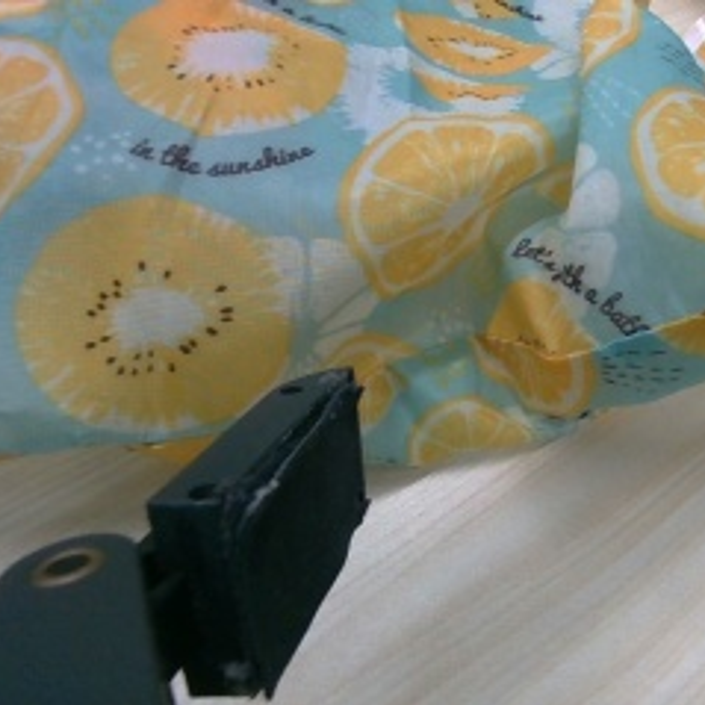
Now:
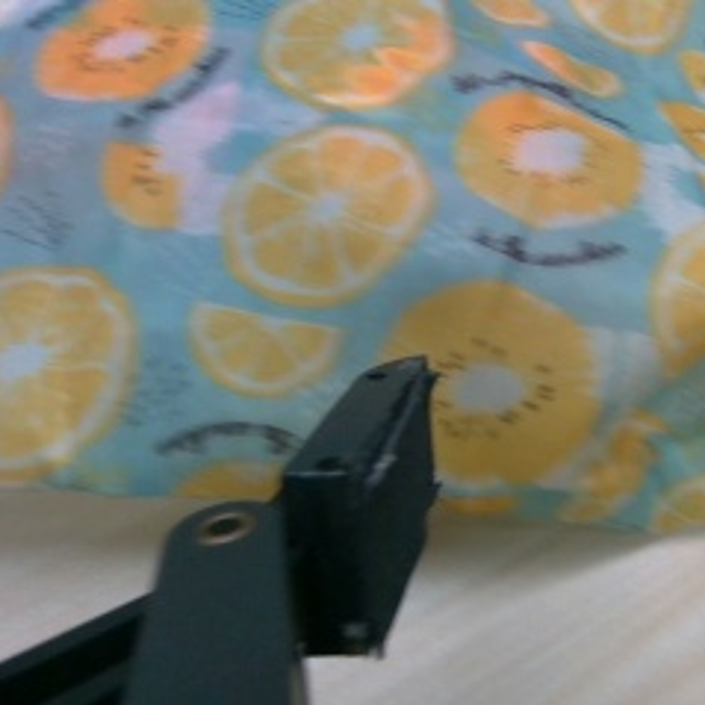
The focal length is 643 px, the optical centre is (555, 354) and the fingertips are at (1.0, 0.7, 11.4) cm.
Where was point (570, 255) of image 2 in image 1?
[248, 161]
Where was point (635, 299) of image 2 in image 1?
[326, 204]
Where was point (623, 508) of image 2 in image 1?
[376, 443]
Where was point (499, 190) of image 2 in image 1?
[166, 97]
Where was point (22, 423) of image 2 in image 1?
out of view
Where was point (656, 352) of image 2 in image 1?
[353, 260]
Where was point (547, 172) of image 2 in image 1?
[226, 75]
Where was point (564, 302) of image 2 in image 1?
[240, 213]
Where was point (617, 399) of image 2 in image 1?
[313, 314]
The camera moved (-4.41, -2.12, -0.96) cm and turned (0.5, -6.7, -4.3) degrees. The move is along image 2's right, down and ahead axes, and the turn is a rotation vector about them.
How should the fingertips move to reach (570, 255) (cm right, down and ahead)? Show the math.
Same point in image 1: (248, 161)
Lens distortion: small
Corrected for the turn = (248, 161) rotated by (-0.5, 6.7, 4.3) degrees = (351, 157)
Disparity in x = 351 - 570 = -219 px
Pixels from centre = 351 - 555 = -204 px
Depth = (focal length * move right - pixels from centre * move ahead) / disparity = (643 * (-4.41) - (-204) * (-0.96)) / (-219) = (-2835.63 - 195.84) / (-219) = -3031.47 / (-219) = 13.8 cm
Right of the camera = (x - centre x) * depth / focal length = (570 - 555) * 13.8 / 643 = 0.3 cm
Down from the camera = (y - centre y) * depth / focal length = (255 - 354) * 13.8 / 643 = -2.1 cm
From the fingertips = (right, down, depth) - fingertips = (0.3, -2.1, 13.8) - (1.0, 0.7, 11.4) = (-0.7, -2.8, 2.4) cm
Would the fingertips close on that exact spot? no
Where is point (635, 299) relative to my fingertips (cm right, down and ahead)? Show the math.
Same point in image 1: (326, 204)
Lens distortion: small
Corrected for the turn = (326, 204) rotated by (-0.5, 6.7, 4.3) degrees = (419, 201)
Disparity in x = 419 - 635 = -216 px
Pixels from centre = 419 - 555 = -136 px
Depth = (focal length * move right - pixels from centre * move ahead) / disparity = (643 * (-4.41) - (-136) * (-0.96)) / (-216) = (-2835.63 - 130.56) / (-216) = -2966.19 / (-216) = 13.7 cm
Right of the camera = (x - centre x) * depth / focal length = (635 - 555) * 13.7 / 643 = 1.7 cm
Down from the camera = (y - centre y) * depth / focal length = (299 - 354) * 13.7 / 643 = -1.2 cm
From the fingertips = (right, down, depth) - fingertips = (1.7, -1.2, 13.7) - (1.0, 0.7, 11.4) = (0.7, -1.9, 2.3) cm
Would the fingertips close on that exact spot? no
